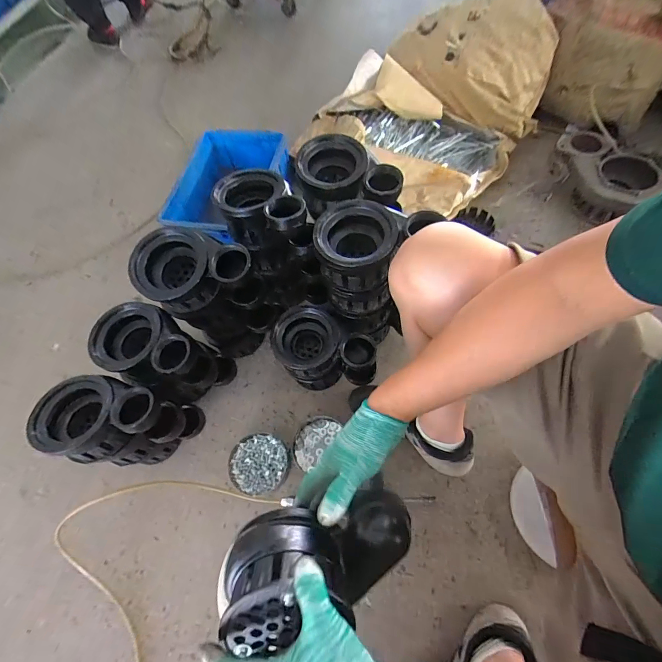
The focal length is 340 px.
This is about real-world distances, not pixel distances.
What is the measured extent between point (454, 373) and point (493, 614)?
0.535 metres

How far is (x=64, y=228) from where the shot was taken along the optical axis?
3.776ft

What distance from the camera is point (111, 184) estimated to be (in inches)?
50.28

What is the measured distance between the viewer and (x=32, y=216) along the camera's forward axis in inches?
48.36

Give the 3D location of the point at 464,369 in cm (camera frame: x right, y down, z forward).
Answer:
(14.3, 4.2, 37.0)

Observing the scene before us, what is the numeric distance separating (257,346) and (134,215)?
0.694 m

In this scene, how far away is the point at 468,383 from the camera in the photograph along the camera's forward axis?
0.376 meters

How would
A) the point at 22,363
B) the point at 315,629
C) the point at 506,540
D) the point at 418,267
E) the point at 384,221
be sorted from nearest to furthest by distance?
the point at 315,629, the point at 418,267, the point at 384,221, the point at 506,540, the point at 22,363

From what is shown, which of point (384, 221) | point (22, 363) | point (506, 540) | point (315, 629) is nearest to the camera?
point (315, 629)

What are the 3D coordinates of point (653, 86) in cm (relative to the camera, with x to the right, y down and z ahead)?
(92.8, -70.1, 98.9)

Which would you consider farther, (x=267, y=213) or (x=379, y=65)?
(x=379, y=65)

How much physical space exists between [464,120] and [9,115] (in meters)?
1.853

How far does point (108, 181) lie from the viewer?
127.8cm

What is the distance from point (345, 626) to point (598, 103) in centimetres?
142.1

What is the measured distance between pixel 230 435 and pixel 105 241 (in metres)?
0.794

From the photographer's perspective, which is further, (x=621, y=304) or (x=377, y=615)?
(x=377, y=615)

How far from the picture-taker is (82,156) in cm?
125.9

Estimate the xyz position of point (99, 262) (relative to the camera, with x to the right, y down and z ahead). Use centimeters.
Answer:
(-74.4, -22.0, 110.6)

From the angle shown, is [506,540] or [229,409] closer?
[506,540]

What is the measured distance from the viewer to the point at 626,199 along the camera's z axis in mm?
901

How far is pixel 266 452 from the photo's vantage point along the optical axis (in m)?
0.786

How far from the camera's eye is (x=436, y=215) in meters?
0.587

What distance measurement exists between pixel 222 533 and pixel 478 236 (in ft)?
2.489
